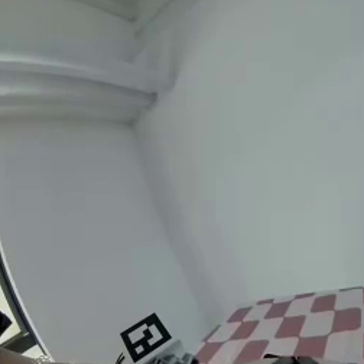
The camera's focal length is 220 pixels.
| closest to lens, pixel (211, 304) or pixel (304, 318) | pixel (304, 318) |
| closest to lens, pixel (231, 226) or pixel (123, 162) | pixel (231, 226) |
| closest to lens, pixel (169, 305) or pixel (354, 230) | pixel (354, 230) |
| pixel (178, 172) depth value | 1.58 metres |
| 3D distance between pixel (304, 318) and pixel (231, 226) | 0.91 metres |
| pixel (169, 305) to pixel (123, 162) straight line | 1.05 metres |
